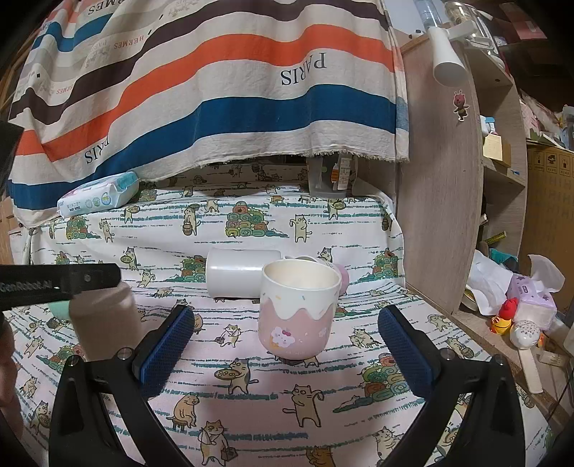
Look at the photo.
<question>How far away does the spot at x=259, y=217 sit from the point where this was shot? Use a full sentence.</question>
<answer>The spot at x=259, y=217 has a depth from the camera of 38.5 cm.</answer>
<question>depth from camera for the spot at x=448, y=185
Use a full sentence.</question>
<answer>From the viewpoint of this photo, the spot at x=448, y=185 is 27.2 cm away.</answer>
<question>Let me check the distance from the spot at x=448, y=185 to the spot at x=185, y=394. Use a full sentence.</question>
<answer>The Euclidean distance from the spot at x=448, y=185 to the spot at x=185, y=394 measures 43.9 cm.</answer>
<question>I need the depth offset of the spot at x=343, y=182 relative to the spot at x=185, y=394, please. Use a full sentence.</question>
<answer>The depth gap between the spot at x=185, y=394 and the farther spot at x=343, y=182 is 23.2 cm.</answer>
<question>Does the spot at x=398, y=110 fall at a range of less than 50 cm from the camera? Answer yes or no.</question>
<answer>Yes</answer>
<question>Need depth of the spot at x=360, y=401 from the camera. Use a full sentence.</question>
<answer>The spot at x=360, y=401 has a depth from the camera of 15.9 cm.</answer>
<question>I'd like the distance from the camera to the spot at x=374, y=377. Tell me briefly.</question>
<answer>The spot at x=374, y=377 sits 18.6 cm from the camera.</answer>
